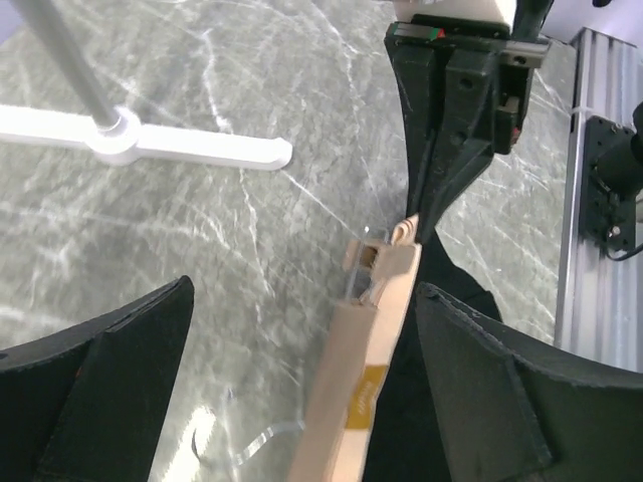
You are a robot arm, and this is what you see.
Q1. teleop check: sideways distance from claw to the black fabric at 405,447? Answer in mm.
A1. right: 84

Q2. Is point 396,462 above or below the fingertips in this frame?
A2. below

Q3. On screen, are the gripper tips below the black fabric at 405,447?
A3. no

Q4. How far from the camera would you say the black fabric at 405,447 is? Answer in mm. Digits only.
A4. 357

